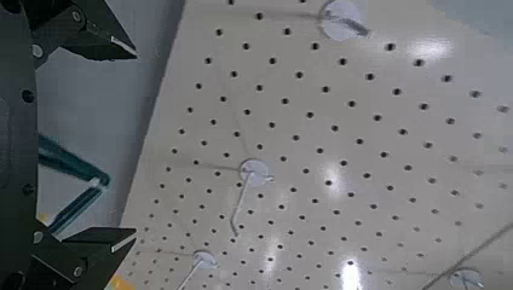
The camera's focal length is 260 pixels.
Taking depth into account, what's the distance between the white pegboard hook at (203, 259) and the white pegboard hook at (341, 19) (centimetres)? 34.8 cm
